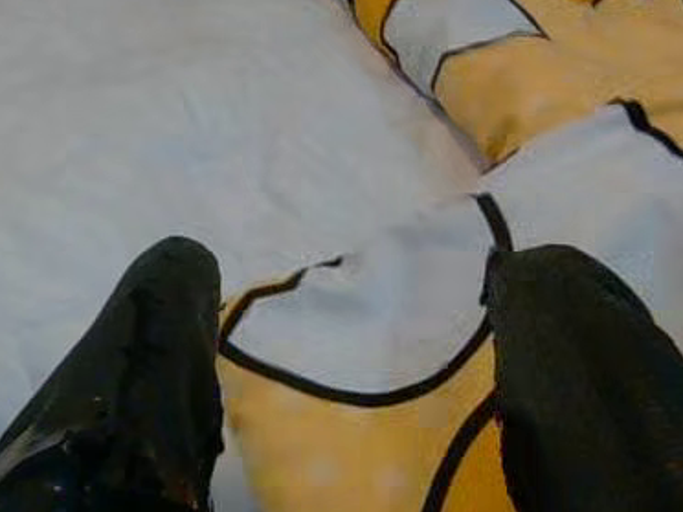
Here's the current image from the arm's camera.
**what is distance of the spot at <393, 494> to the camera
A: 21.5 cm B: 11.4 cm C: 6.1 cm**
A: 21.5 cm

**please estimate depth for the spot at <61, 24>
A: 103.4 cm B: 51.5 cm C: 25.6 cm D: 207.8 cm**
B: 51.5 cm

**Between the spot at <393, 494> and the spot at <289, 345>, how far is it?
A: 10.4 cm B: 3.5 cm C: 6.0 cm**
C: 6.0 cm

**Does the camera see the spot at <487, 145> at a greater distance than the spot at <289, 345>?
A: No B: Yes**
B: Yes

